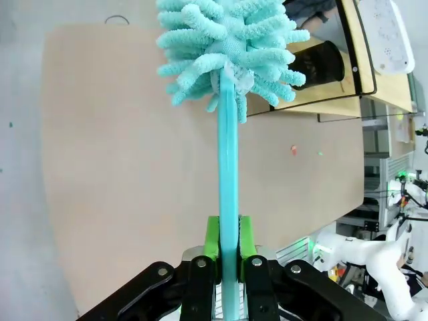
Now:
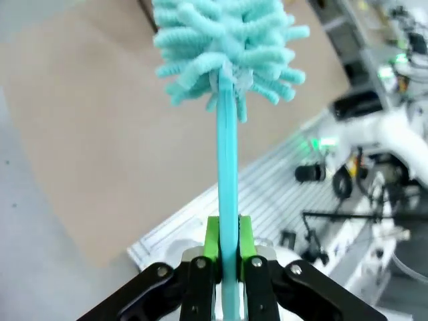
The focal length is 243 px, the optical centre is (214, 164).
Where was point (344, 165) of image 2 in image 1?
[327, 271]
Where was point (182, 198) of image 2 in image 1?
hidden
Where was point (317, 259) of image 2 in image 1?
out of view
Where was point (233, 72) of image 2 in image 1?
moved
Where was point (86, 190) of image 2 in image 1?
[97, 249]
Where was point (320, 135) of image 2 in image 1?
[318, 239]
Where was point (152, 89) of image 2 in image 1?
[199, 168]
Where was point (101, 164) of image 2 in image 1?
[121, 228]
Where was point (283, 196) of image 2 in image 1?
hidden
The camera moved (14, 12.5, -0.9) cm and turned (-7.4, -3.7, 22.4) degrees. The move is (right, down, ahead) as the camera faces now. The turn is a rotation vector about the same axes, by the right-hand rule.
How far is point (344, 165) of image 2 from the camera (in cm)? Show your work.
Same point in image 1: (327, 271)
Lens distortion: too large to triangulate
Estimated depth ≈ 105.4 cm
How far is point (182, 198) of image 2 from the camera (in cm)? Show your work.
Same point in image 1: hidden, so can't triangulate
Estimated depth ≈ 56.6 cm
